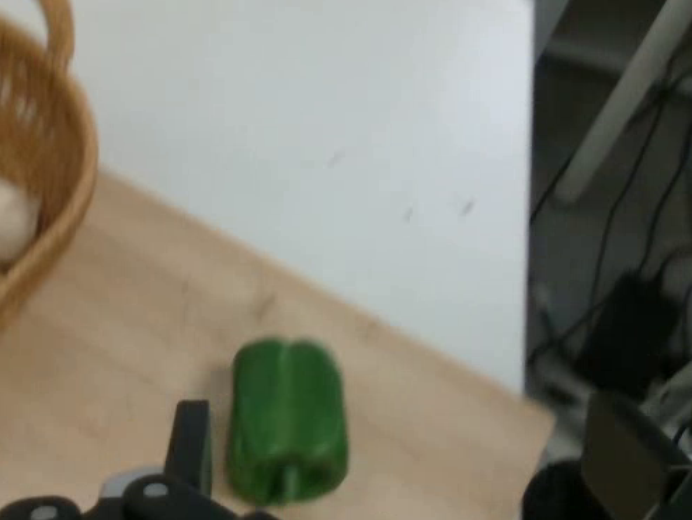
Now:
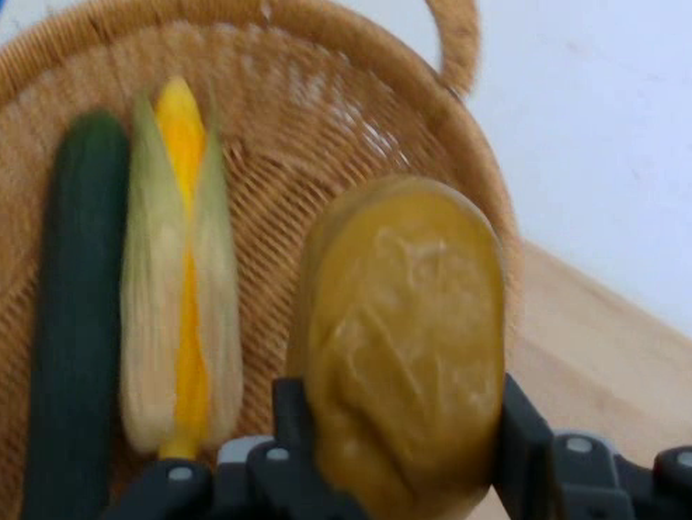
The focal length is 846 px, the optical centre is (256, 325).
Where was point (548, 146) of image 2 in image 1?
[163, 142]
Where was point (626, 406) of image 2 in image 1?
[199, 300]
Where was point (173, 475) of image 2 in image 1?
on the gripper
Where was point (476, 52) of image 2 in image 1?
[71, 31]
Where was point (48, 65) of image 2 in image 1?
out of view
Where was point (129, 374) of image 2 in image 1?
out of view
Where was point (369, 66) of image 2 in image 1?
[9, 50]
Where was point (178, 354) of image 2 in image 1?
out of view
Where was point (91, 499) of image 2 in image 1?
out of view
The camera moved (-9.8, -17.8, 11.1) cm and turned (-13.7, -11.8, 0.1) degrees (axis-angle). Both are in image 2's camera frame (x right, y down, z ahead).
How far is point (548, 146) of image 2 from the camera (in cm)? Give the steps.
Same point in image 1: (163, 142)
Lens distortion: small
With the camera's turn undone = (163, 142) rotated by (13.7, 11.8, -0.1) degrees = (338, -86)
Shift in y = -86 - 146 = -232 px
Pixels from centre = -86 - 325 = -411 px
Depth = (focal length × move down - pixels from centre × move ahead) / shift = (846 × (-17.8) - (-411) × 11.1) / (-232) = (-15058.8 - (-4562.1)) / (-232) = -10496.7 / (-232) = 45.2 cm
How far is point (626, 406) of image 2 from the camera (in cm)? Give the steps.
Same point in image 1: (199, 300)
Lens distortion: small
With the camera's turn undone = (199, 300) rotated by (13.7, 11.8, -0.1) degrees = (376, 90)
Shift in y = 90 - 406 = -316 px
Pixels from centre = 90 - 325 = -235 px
Depth = (focal length × move down - pixels from centre × move ahead) / shift = (846 × (-17.8) - (-235) × 11.1) / (-316) = (-15058.8 - (-2608.5)) / (-316) = -12450.3 / (-316) = 39.4 cm
